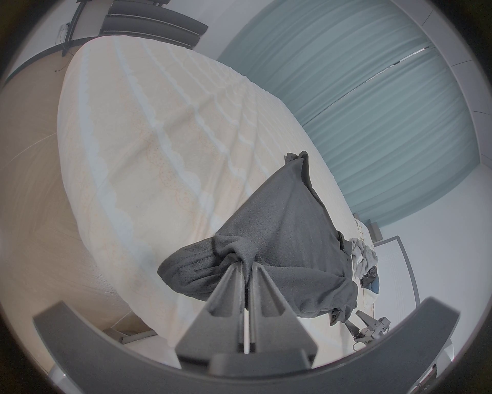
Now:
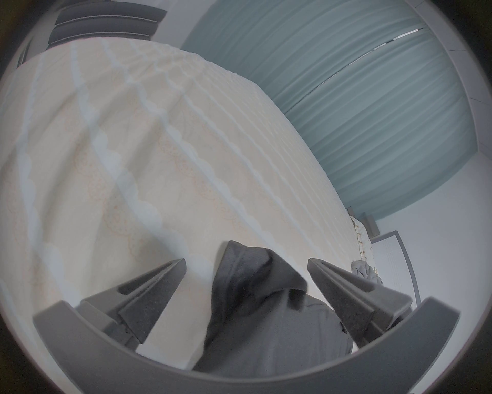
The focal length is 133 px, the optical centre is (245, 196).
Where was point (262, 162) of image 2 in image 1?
[290, 145]
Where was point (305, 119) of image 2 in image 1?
[318, 132]
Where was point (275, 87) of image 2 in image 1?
[296, 104]
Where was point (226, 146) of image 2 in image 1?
[276, 133]
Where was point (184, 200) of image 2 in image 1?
[270, 142]
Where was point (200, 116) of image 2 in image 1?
[265, 119]
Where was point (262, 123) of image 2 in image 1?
[288, 129]
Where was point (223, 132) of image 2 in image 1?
[274, 128]
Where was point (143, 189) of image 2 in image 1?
[261, 134]
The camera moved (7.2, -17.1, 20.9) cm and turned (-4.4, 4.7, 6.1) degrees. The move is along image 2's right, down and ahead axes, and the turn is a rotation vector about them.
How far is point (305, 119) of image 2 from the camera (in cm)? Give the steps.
Match in image 1: (318, 132)
Lens distortion: too large to triangulate
Depth ≈ 107.7 cm
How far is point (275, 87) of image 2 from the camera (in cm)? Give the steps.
Match in image 1: (296, 104)
Lens distortion: too large to triangulate
Depth ≈ 101.3 cm
